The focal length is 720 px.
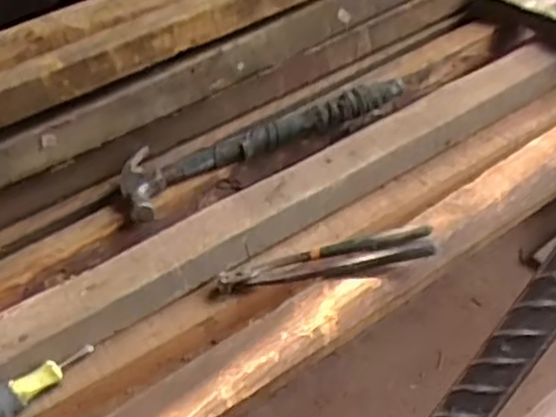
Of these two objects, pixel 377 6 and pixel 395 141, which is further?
pixel 377 6

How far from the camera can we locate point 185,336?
69.7 cm

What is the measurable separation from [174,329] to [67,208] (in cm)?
20.6

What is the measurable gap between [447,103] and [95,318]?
432 millimetres

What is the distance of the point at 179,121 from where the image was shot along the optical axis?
0.837 m

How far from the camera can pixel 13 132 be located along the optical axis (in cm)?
75.6

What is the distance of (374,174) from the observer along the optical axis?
0.768 meters

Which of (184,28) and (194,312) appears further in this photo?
(184,28)

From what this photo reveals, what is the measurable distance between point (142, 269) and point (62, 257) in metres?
0.091

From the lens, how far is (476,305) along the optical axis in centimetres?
165.2

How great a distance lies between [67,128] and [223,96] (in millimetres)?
181

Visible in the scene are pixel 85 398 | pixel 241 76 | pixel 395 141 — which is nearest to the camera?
pixel 85 398

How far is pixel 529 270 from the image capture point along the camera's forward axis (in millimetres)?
1679

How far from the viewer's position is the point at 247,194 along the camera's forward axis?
752 mm

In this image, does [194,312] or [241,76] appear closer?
[194,312]

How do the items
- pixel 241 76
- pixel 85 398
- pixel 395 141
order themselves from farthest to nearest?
pixel 241 76, pixel 395 141, pixel 85 398

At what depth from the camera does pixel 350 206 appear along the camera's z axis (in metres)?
0.772

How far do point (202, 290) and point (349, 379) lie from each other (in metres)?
0.815

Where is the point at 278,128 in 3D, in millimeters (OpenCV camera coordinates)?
(2, -86, 795)

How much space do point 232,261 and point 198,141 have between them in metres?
0.175

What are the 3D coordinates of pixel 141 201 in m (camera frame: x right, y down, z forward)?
(-0.139, -0.007, 0.750)

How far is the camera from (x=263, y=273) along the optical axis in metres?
0.710

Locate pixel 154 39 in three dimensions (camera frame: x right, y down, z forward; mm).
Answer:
(-131, -180, 800)
